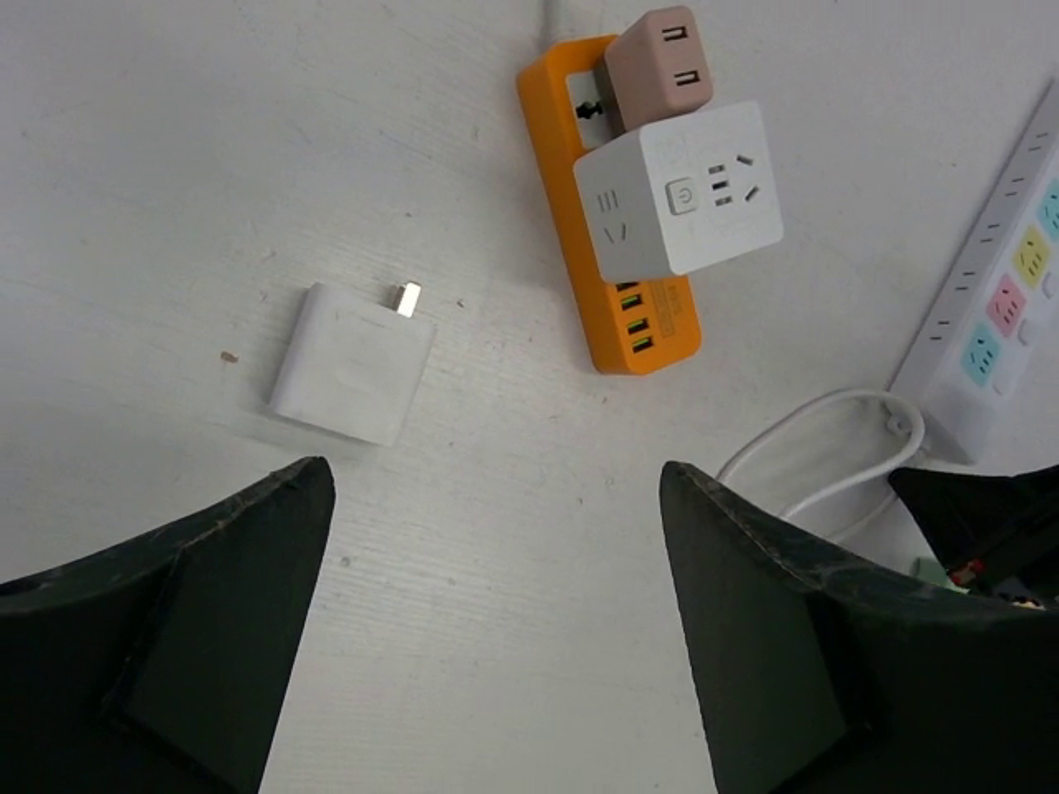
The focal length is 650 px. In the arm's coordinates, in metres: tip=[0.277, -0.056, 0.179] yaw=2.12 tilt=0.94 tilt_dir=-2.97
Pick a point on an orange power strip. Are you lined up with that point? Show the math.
Orange power strip: pixel (641, 326)
Where the gripper would land if it went straight down: (364, 433)
Error right in the image ~ 0.136 m
Error up in the image ~ 0.048 m
Image right, in the arm's axes = (cos(yaw), sin(yaw)) = (cos(2.12), sin(2.12)) = (-0.522, 0.853)
Image up, in the arm's axes = (-sin(yaw), cos(yaw)) = (-0.853, -0.522)
Move = error right * image right + error up * image up = 0.136 * (-0.522, 0.853) + 0.048 * (-0.853, -0.522) = (-0.112, 0.091) m
Goal = tip + move = (0.277, -0.056) + (-0.112, 0.091) = (0.165, 0.035) m
Distance to move = sqrt((-0.112)**2 + 0.091**2) = 0.144 m
Lined up (within 0.02 m)? 0.144 >= 0.02, so no
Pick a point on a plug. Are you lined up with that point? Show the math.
Plug: pixel (354, 363)
Where the gripper would land if it went straight down: (364, 433)
Error right in the image ~ -0.003 m
Error up in the image ~ 0.029 m
Image right, in the arm's axes = (cos(yaw), sin(yaw)) = (cos(2.12), sin(2.12)) = (-0.522, 0.853)
Image up, in the arm's axes = (-sin(yaw), cos(yaw)) = (-0.853, -0.522)
Move = error right * image right + error up * image up = -0.003 * (-0.522, 0.853) + 0.029 * (-0.853, -0.522) = (-0.023, -0.018) m
Goal = tip + move = (0.277, -0.056) + (-0.023, -0.018) = (0.254, -0.074) m
Distance to move = sqrt((-0.023)**2 + (-0.018)**2) = 0.029 m
Lined up (within 0.02 m)? 0.029 >= 0.02, so no
